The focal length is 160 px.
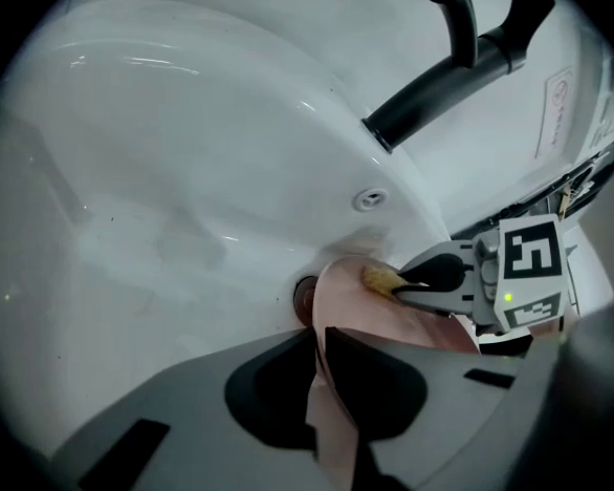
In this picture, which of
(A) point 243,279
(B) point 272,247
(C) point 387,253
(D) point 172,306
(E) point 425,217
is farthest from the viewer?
(C) point 387,253

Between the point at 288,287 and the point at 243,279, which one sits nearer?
the point at 243,279

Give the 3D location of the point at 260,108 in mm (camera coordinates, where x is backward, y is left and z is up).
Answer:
(-67, 25, 72)

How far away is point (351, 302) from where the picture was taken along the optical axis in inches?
5.94

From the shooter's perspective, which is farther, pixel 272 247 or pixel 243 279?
pixel 272 247

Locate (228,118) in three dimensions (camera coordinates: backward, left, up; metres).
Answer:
(-0.067, 0.042, 0.068)

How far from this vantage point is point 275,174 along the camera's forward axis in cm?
10.1

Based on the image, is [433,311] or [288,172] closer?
[288,172]

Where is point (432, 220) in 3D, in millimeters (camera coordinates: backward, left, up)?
(-198, -187, 39)

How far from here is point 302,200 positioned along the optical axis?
123 millimetres

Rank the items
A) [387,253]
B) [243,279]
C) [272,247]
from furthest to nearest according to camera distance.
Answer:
[387,253], [272,247], [243,279]

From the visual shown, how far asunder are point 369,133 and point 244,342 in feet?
0.683

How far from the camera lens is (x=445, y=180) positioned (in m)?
0.269

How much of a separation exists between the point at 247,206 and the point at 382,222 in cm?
13.9

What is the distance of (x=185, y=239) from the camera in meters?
0.105

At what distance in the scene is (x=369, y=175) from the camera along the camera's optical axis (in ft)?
0.374

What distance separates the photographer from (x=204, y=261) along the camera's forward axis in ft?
0.365

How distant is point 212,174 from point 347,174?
94 mm

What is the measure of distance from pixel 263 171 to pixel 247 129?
2.8 cm

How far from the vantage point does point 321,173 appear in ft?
0.351

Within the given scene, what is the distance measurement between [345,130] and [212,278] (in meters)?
0.144

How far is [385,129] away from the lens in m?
0.117

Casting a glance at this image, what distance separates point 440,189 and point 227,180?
0.422m
